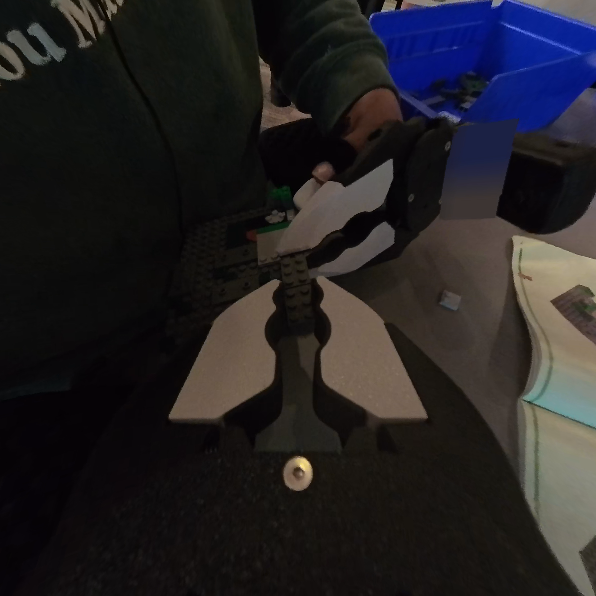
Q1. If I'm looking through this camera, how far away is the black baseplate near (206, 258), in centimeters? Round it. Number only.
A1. 18

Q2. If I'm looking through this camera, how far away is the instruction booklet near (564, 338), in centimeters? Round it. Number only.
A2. 20

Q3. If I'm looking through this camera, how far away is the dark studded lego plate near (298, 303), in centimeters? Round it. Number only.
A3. 14

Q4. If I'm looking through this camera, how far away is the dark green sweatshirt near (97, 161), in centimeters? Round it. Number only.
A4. 14

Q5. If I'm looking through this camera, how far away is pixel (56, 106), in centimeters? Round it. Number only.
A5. 12

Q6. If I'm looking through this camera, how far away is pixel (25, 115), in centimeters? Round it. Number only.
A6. 11

